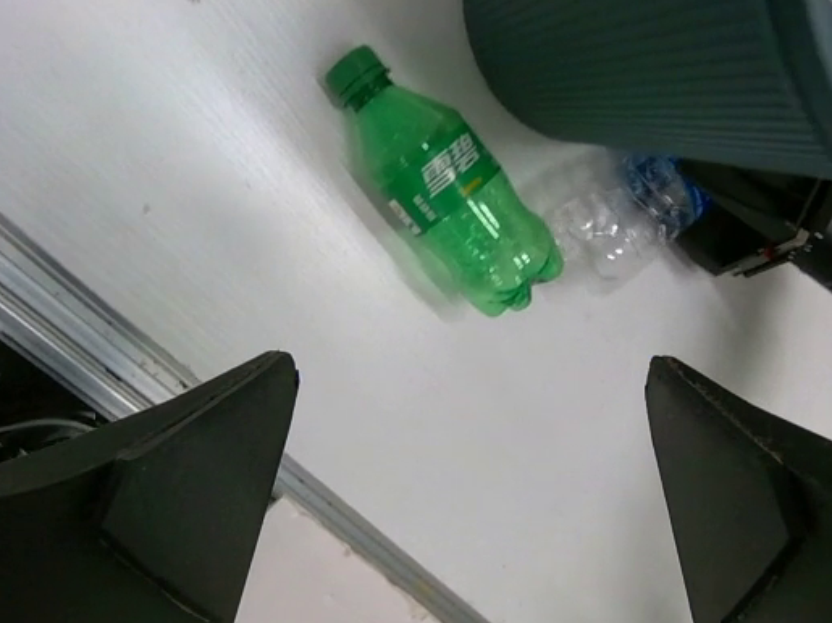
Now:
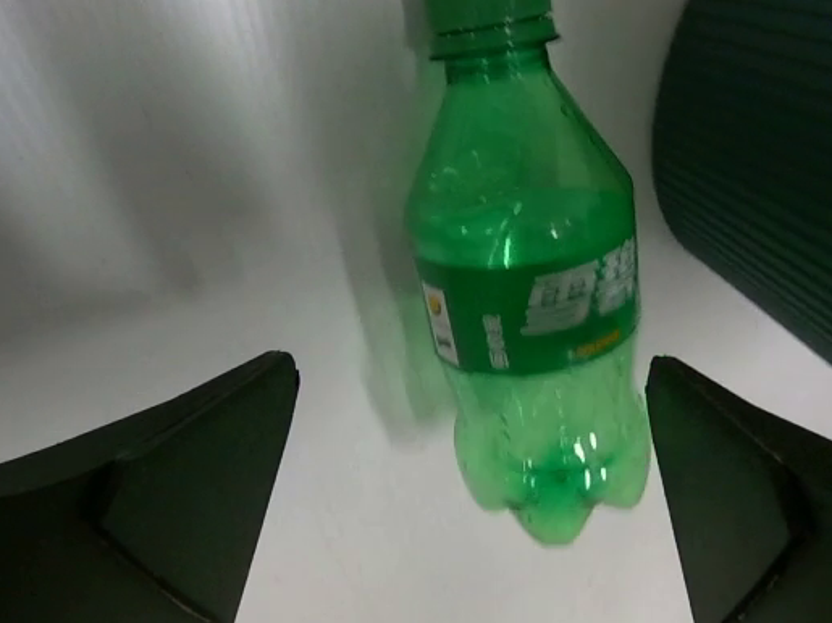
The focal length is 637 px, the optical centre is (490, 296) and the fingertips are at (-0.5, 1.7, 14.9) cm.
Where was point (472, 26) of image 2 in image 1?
[348, 82]
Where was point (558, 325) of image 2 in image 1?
[444, 185]
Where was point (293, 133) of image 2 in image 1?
[302, 166]
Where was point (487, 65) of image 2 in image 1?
[366, 94]
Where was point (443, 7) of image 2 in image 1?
[334, 81]
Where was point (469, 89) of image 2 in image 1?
[363, 108]
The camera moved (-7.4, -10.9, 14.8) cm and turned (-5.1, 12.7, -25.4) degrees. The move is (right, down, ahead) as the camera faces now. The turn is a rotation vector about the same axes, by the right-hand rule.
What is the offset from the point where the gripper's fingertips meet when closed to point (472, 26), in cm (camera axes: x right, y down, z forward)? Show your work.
In image 1: (348, 82)
Lens distortion: small
With the camera's turn undone = (348, 82) rotated by (5.1, -12.7, 25.4) degrees = (319, -75)
Parallax in x = 319 − 472 = -153 px
Pixels from centre = 319 − 490 = -171 px
Depth = (focal length × move right − pixels from centre × move ahead) / parallax = (637 × (-7.4) − (-171) × 14.8) / (-153) = (-4713.8 − (-2530.8)) / (-153) = -2183 / (-153) = 14.3 cm
Right of the camera = (x − centre x) × depth / focal length = (472 − 490) × 14.3 / 637 = -0.4 cm
Down from the camera = (y − centre y) × depth / focal length = (26 − 296) × 14.3 / 637 = -6.1 cm
Offset = (right, down, depth) − fingertips = (-0.4, -6.1, 14.3) − (-0.5, 1.7, 14.9) = (0.1, -7.8, -0.6) cm
Would the fingertips close on that exact spot? no
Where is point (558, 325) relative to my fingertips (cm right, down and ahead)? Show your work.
In image 1: (444, 185)
Lens distortion: small
With the camera's turn undone = (444, 185) rotated by (5.1, -12.7, 25.4) degrees = (369, 81)
Parallax in y = 81 − 325 = -244 px
Pixels from centre = 81 − 296 = -215 px
Depth = (focal length × move down − pixels from centre × move ahead) / parallax = (637 × (-10.9) − (-215) × 14.8) / (-244) = (-6943.3 − (-3182)) / (-244) = -3761.3 / (-244) = 15.4 cm
Right of the camera = (x − centre x) × depth / focal length = (558 − 490) × 15.4 / 637 = 1.6 cm
Down from the camera = (y − centre y) × depth / focal length = (325 − 296) × 15.4 / 637 = 0.7 cm
Offset = (right, down, depth) − fingertips = (1.6, 0.7, 15.4) − (-0.5, 1.7, 14.9) = (2.1, -1.0, 0.5) cm
Would the fingertips close on that exact spot? maybe
